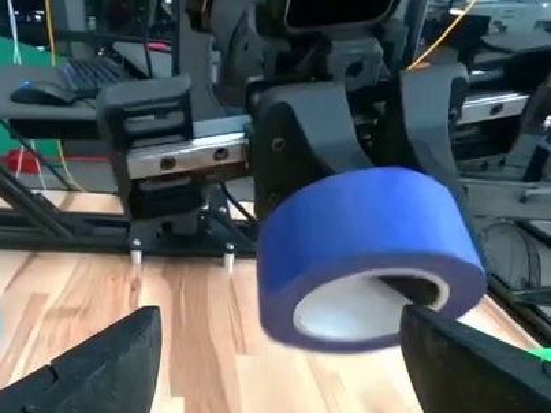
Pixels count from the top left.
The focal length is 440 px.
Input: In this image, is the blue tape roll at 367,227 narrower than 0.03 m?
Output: Nope
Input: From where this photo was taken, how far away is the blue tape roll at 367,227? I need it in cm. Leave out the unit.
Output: 10.1
